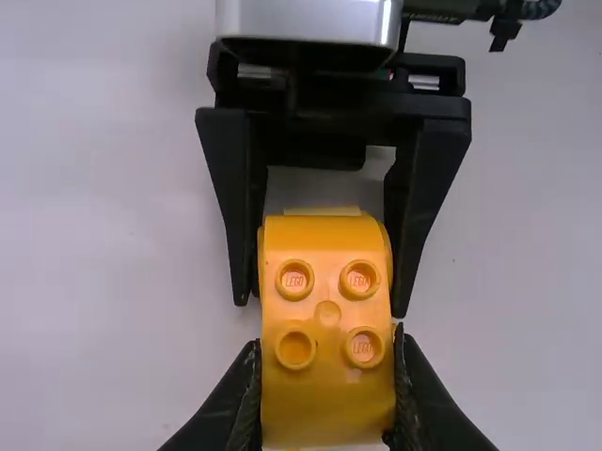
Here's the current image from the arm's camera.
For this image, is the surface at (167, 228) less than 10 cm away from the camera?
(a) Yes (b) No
(b)
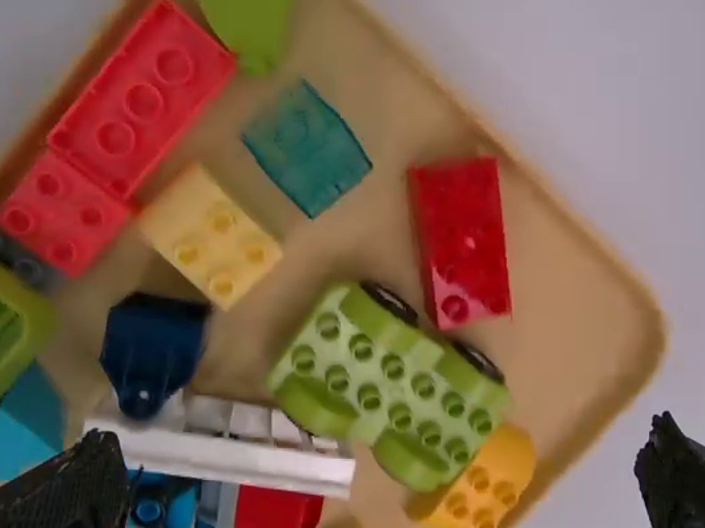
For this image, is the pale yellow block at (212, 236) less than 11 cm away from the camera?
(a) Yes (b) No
(b)
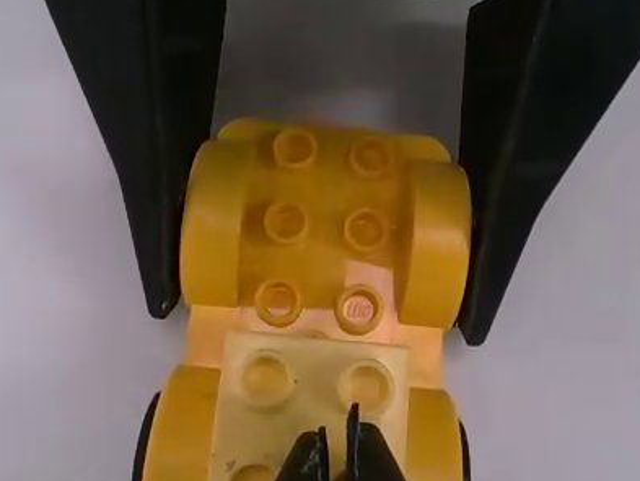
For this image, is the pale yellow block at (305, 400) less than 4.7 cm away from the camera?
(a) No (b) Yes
(a)
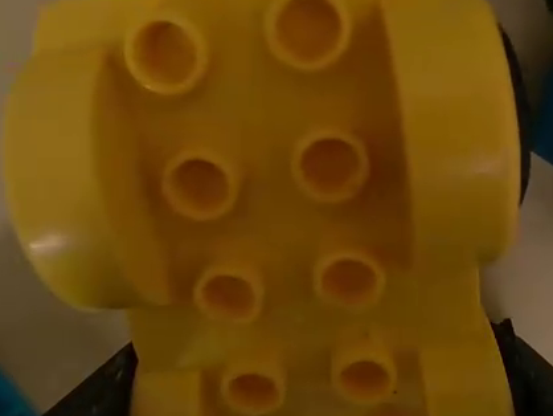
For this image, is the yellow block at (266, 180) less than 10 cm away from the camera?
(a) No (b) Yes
(b)
